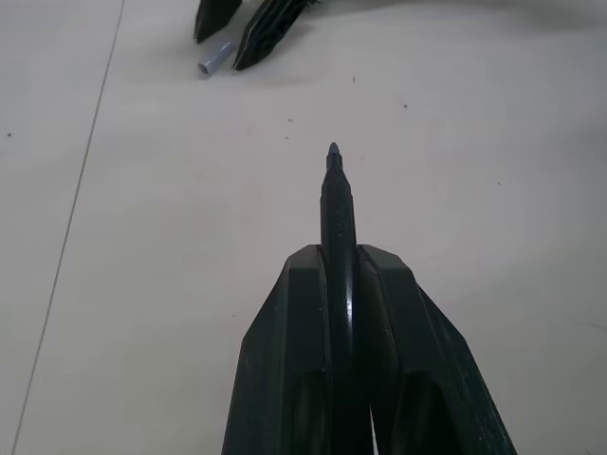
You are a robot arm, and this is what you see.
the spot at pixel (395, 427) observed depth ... 6.1 cm.
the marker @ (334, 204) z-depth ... 9.4 cm.
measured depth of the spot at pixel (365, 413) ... 6.8 cm.
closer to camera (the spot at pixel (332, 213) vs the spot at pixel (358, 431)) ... The spot at pixel (358, 431).
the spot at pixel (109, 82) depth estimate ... 28.1 cm.
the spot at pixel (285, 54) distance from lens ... 27.5 cm.
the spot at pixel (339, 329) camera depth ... 7.5 cm.
